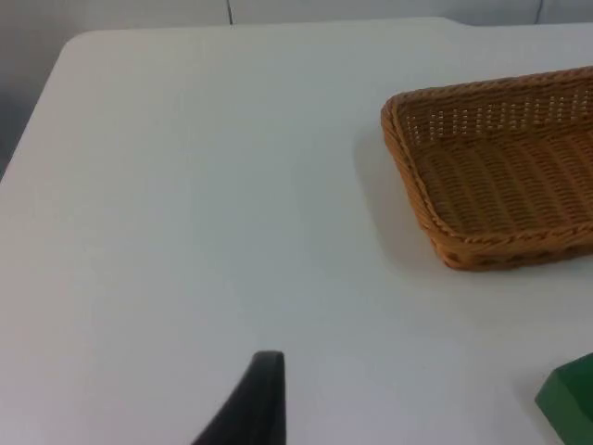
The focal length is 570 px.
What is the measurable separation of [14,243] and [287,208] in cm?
24.9

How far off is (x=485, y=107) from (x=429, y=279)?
0.609ft

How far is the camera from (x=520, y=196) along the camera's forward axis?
518 millimetres

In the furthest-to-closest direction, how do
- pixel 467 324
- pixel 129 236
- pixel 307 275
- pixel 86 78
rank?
pixel 86 78, pixel 129 236, pixel 307 275, pixel 467 324

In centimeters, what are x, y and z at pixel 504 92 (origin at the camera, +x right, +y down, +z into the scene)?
(19.2, -13.2, 53.9)

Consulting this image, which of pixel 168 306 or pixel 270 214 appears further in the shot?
pixel 270 214

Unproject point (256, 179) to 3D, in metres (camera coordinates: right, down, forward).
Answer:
(-0.044, -0.053, 0.560)

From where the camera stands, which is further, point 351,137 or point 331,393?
point 351,137

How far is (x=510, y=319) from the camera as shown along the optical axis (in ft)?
1.475

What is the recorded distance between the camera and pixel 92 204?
0.546 metres

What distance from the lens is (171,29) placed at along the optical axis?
744mm

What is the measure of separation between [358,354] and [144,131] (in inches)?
13.52

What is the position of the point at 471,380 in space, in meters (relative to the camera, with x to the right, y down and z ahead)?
(0.125, 0.108, 0.418)

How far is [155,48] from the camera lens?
0.716 metres

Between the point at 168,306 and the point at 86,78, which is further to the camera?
the point at 86,78

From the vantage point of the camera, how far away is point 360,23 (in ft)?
2.413

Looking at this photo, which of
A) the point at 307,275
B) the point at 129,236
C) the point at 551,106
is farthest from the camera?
the point at 551,106

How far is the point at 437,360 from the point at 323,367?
8.6cm

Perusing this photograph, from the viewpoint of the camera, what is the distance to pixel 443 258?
47.4 centimetres

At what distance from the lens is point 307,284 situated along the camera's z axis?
477 mm

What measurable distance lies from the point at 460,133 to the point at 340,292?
0.210 m

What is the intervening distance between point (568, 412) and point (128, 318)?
328 mm

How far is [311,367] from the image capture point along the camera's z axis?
0.429m
